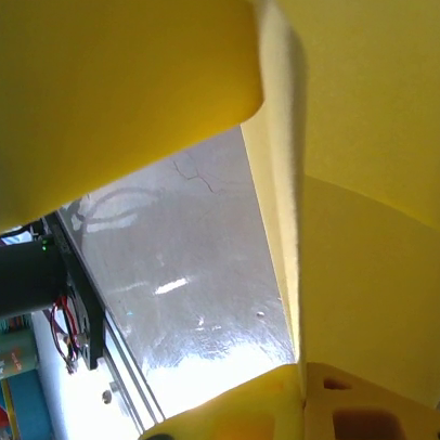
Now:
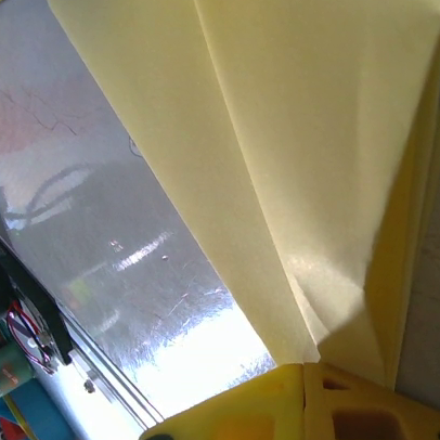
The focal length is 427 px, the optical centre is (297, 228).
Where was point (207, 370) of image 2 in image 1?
hidden
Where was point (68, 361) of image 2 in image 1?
[94, 367]
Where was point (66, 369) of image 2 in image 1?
[87, 373]
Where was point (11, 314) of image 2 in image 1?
[55, 308]
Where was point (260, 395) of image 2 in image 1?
on the gripper
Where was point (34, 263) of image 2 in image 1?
[99, 270]
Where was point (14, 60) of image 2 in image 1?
hidden
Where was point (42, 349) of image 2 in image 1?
[74, 348]
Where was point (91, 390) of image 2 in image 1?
[107, 401]
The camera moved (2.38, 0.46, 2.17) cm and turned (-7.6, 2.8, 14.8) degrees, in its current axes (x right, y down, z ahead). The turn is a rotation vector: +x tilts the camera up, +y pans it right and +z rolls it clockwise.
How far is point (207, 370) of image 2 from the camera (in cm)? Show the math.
Same point in image 1: hidden, so can't triangulate
Depth by eye ≈ 14.0 cm
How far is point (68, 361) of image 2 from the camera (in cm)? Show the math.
Same point in image 1: (94, 367)
Lens distortion: small
With the camera's turn undone = (94, 367) rotated by (7.6, -2.8, -14.8) degrees = (112, 358)
Disparity in x = 112 − 68 = 44 px
Pixels from centre = 112 − 297 = -185 px
Depth = (focal length × move right − pixels from centre × move ahead) ÷ disparity = (427 × 2.38 − (-185) × 2.17) ÷ 44 = (1016.26 − (-401.45)) ÷ 44 = 1417.71 ÷ 44 = 32.2 cm
